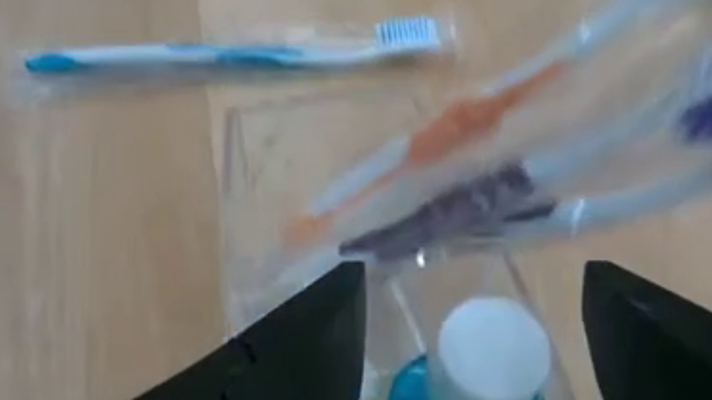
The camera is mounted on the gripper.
Q: Is the teal white-capped tubes @ (x=460, y=395) or is pixel (x=121, y=184) the farther one from the camera? Format: JSON
A: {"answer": "pixel (x=121, y=184)"}
Q: Pick the farther one: pixel (x=316, y=203) or pixel (x=18, y=10). Format: JSON
A: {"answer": "pixel (x=18, y=10)"}
Q: Estimate the camera's range to pixel (x=489, y=8). (in inches) Format: JSON
A: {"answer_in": 12.9}
Q: please estimate depth for pixel (x=653, y=66)
(in inches) Format: JSON
A: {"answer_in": 12.2}
Q: please estimate depth for pixel (x=427, y=108)
(in inches) Format: JSON
A: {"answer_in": 11.2}
Q: What depth would a depth sensor at the camera report for pixel (x=232, y=201), in inches? Format: JSON
A: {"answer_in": 9.8}
